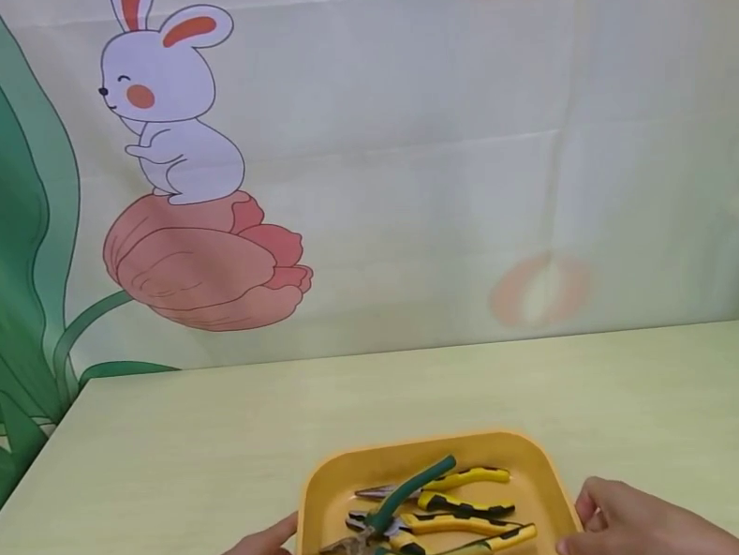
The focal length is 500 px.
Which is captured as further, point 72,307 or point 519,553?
point 72,307

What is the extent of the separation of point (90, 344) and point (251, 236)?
0.312 m

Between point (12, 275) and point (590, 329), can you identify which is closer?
point (12, 275)

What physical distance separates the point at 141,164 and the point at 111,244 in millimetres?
127

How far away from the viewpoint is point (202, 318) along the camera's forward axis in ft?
2.216

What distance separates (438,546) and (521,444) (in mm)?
130

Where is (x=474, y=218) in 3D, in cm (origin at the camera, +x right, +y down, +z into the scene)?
(12.4, -7.8, 58.3)

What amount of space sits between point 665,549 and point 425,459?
24.7cm

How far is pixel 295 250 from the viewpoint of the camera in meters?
0.603

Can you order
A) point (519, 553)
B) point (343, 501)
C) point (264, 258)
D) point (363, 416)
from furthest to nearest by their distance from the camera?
1. point (363, 416)
2. point (264, 258)
3. point (343, 501)
4. point (519, 553)

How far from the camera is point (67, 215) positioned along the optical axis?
22.34 inches

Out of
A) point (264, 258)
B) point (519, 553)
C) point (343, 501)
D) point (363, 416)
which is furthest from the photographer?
point (363, 416)

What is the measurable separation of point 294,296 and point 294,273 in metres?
0.042

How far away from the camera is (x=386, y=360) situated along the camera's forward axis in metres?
0.783

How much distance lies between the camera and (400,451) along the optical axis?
528mm

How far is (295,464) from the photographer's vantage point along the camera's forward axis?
0.621 m

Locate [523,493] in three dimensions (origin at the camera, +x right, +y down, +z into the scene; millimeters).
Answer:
(158, 245, 508)

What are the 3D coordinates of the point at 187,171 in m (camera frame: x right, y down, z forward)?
(-0.187, -0.122, 0.531)

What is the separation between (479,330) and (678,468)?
0.291m

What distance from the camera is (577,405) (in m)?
0.627

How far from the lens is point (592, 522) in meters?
0.420

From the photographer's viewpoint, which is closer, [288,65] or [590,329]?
[288,65]

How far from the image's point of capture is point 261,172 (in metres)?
0.535
